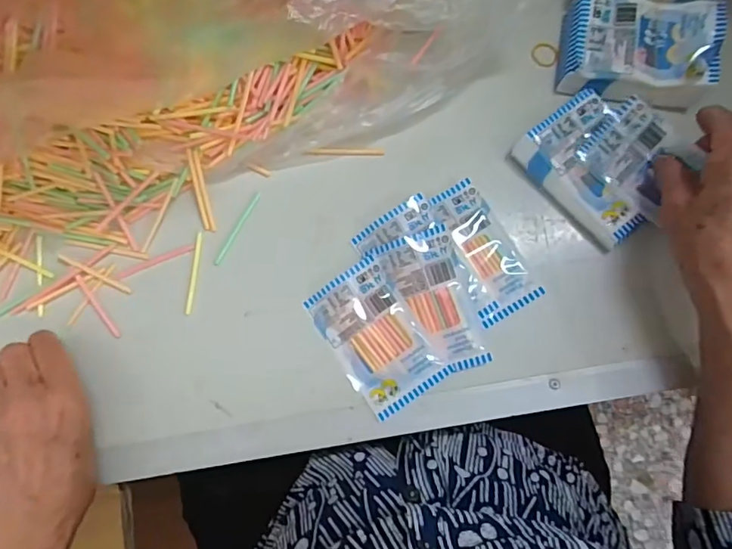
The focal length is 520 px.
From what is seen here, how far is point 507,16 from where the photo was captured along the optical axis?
36.9cm

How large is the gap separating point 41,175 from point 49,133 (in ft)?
0.115

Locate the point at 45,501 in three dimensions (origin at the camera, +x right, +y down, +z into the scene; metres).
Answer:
(-0.191, 0.136, 0.312)

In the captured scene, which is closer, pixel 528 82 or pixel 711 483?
pixel 711 483

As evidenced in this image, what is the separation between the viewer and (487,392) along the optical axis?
1.263 ft

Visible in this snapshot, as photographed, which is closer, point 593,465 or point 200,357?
point 200,357

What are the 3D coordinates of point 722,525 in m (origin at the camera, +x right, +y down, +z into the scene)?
(0.225, 0.159, 0.330)

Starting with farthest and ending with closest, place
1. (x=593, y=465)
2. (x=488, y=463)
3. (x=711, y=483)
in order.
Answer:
(x=593, y=465) → (x=488, y=463) → (x=711, y=483)

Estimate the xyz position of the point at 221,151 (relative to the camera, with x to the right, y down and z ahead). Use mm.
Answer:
(-109, -93, 395)

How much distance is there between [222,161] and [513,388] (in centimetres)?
27.5

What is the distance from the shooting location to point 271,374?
38.9 cm

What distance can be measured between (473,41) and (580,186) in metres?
0.134

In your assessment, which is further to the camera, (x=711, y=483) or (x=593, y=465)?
(x=593, y=465)

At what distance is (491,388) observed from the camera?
385 mm

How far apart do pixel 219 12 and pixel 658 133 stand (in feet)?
1.049

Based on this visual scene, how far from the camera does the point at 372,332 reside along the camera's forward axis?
1.252 feet

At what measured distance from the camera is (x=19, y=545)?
0.303 m

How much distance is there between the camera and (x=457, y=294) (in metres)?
0.377

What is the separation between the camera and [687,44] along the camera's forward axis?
390 millimetres

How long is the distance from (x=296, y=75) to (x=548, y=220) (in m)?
0.221

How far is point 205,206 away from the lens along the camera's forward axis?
1.315ft

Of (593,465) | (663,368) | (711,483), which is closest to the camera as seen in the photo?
(711,483)

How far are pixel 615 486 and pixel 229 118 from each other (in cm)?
97.0
